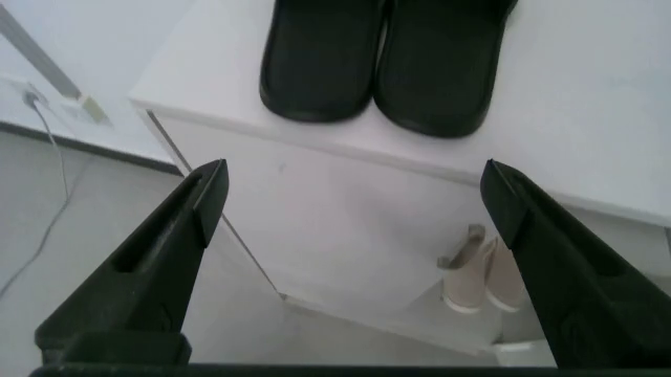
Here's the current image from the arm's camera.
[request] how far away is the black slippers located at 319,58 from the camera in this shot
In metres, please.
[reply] It's 0.243 metres away.
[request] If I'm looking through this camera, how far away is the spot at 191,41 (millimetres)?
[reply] Estimated at 286 millimetres.
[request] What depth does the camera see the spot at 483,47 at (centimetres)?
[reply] Looks like 23.8 centimetres.
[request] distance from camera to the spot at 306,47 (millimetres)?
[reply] It's roughly 245 millimetres from the lens.
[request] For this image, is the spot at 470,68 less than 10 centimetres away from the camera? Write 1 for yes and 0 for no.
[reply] 0
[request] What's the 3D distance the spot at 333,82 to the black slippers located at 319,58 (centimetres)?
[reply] Looks like 2.2 centimetres.
